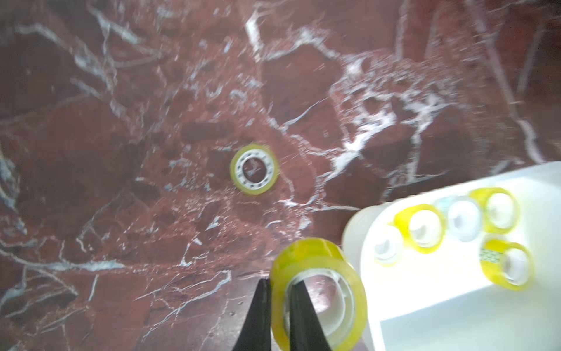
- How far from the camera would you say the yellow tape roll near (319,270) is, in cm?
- approx. 8.7 centimetres
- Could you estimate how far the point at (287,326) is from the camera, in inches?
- approx. 3.3 inches
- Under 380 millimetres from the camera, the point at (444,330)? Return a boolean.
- true
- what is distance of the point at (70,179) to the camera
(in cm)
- approx. 18.3 centimetres
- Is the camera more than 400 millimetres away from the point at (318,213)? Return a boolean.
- false
